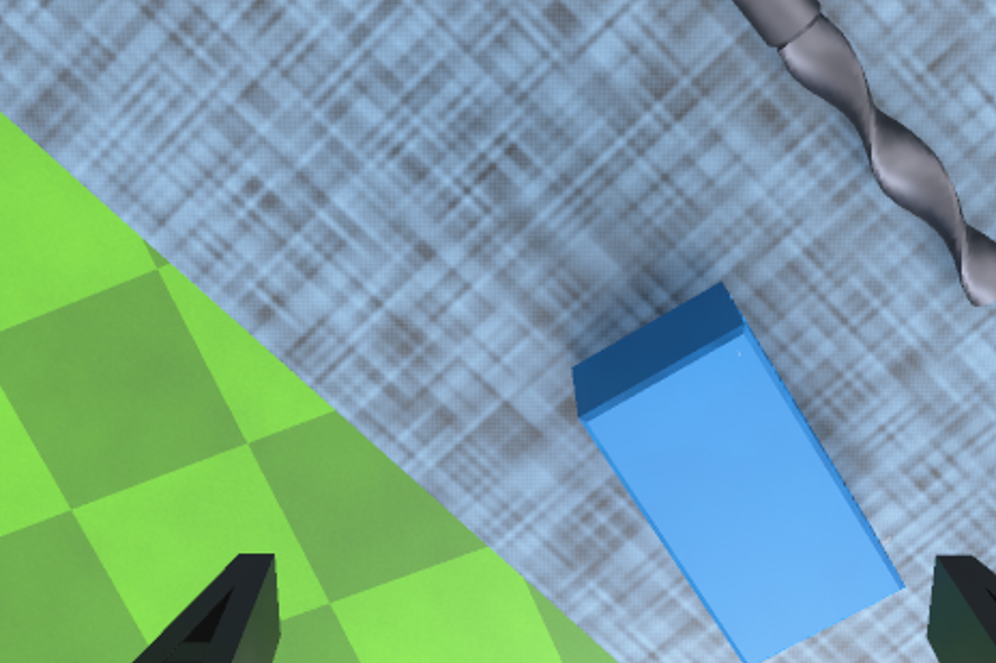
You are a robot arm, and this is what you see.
claw tip to the block distance: 6.7 cm
claw tip to the drill bit distance: 10.7 cm
claw tip to the point at (82, 192) distance: 13.3 cm
